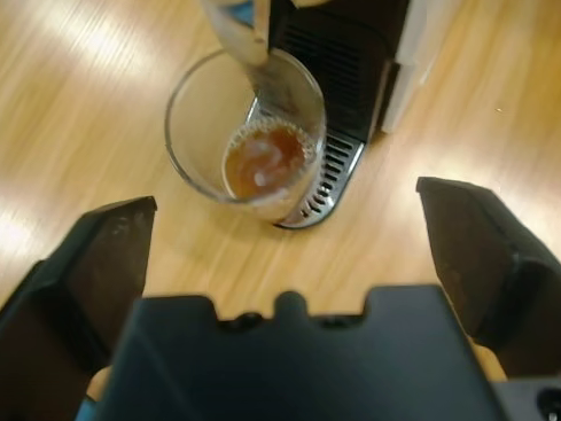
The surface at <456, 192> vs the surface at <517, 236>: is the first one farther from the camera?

Yes.

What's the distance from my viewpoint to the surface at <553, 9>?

Approx. 24.6 cm.

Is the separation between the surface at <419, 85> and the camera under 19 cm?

No.

